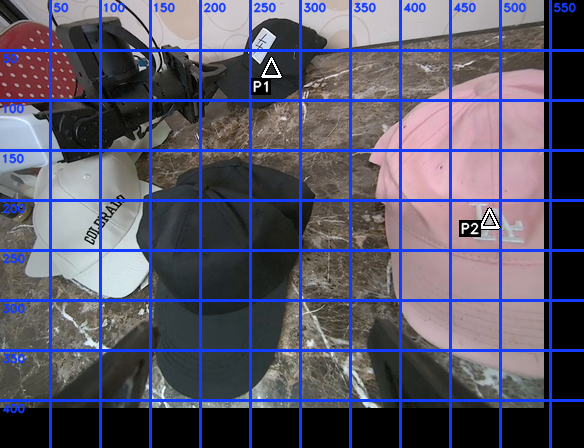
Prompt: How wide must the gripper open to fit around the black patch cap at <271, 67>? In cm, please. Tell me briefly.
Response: Best guess: 13 centimeters.

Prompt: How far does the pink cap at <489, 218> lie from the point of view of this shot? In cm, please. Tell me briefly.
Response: The camera is 19 centimeters from the pink cap at <489, 218>.

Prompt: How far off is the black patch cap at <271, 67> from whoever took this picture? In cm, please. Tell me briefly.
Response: Somewhere near 40 centimeters.

